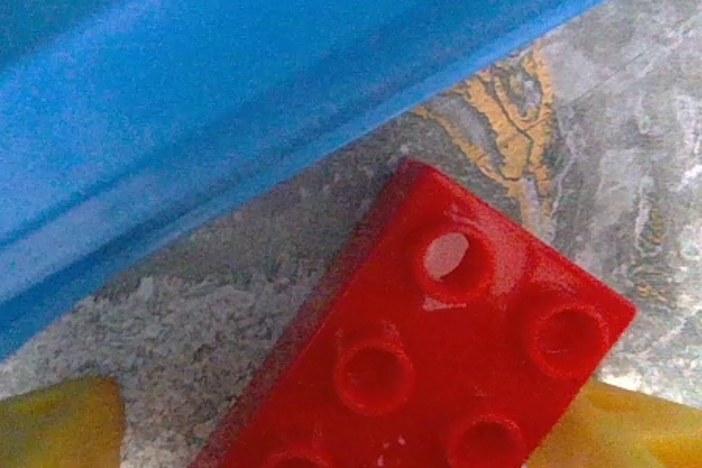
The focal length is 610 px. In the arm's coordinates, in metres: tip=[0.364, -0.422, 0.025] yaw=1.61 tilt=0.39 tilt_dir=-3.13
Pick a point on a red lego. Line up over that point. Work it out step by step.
Red lego: pixel (404, 404)
Going straight down, the gripper lands at: (318, 409)
Error right in the image ≈ 0.010 m
Error up in the image ≈ 0.010 m
Image right, in the arm's axes = (cos(yaw), sin(yaw)) = (cos(1.61), sin(1.61)) = (-0.039, 0.999)
Image up, in the arm's axes = (-sin(yaw), cos(yaw)) = (-0.999, -0.039)
Move = error right · image right + error up · image up = 0.010 · (-0.039, 0.999) + 0.010 · (-0.999, -0.039) = (-0.010, 0.010) m
Goal = tip + move = (0.364, -0.422) + (-0.010, 0.010) = (0.354, -0.412) m
Length of the move = √((-0.010)² + 0.010²) = 0.014 m
Lined up before moving (within 0.02 m)? 0.014 < 0.02, so yes
